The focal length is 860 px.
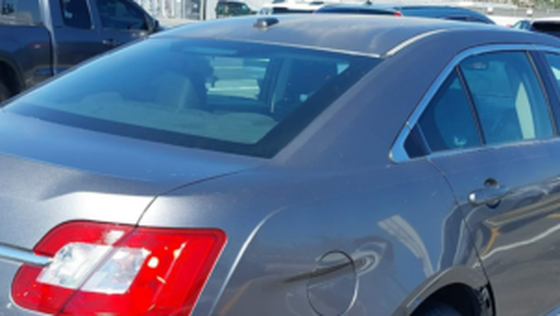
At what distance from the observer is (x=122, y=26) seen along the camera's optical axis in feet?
39.5

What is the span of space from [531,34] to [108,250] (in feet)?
8.81

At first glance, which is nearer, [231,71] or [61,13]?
[231,71]

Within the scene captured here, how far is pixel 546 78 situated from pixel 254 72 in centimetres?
152

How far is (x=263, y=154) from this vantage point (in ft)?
8.31

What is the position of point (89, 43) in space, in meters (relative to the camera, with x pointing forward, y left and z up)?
(11.28, 2.47, 1.48)

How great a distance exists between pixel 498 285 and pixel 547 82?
1185 millimetres

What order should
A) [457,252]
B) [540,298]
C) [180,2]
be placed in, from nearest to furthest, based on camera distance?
1. [457,252]
2. [540,298]
3. [180,2]

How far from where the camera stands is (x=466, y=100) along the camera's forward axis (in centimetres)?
330

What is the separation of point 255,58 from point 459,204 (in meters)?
0.95

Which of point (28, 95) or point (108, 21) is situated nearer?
point (28, 95)

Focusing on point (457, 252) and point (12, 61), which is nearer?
point (457, 252)

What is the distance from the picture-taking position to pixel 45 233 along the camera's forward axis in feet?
6.90

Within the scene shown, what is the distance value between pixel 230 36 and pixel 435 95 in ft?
2.98

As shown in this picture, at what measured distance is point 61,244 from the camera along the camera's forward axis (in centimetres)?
209

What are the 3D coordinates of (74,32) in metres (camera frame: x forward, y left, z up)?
(11.18, 2.63, 1.61)

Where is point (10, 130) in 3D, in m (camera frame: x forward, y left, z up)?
(2.69, 0.84, 0.09)

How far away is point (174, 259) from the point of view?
2.07 metres

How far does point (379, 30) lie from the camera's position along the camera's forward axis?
3.38 m

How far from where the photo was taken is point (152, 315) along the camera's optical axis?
6.65 ft

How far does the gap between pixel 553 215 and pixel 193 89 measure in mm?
1592

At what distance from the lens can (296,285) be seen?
7.44 ft

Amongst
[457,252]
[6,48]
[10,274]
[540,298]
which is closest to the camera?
[10,274]
